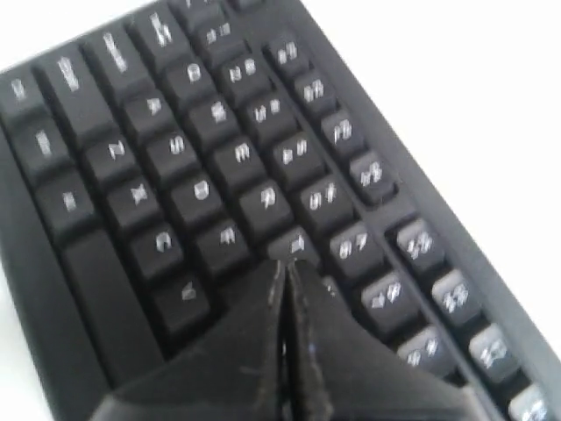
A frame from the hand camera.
Operator: Estimate how far pixel (455, 196) lies from pixel (264, 229) in the physical scene. Tell me briefly.
Robot: The vector from pixel (264, 229) to pixel (455, 196) has a length of 80 millimetres.
Operator: Report the depth value at pixel (264, 229). Tell me briefly.
Robot: Relative to the camera, pixel (264, 229) sits at a depth of 146 millimetres.
Operator: What's the distance from my viewpoint to pixel (455, 196)? Tell me briefly.
Robot: From the viewpoint of this photo, pixel (455, 196) is 173 millimetres away.
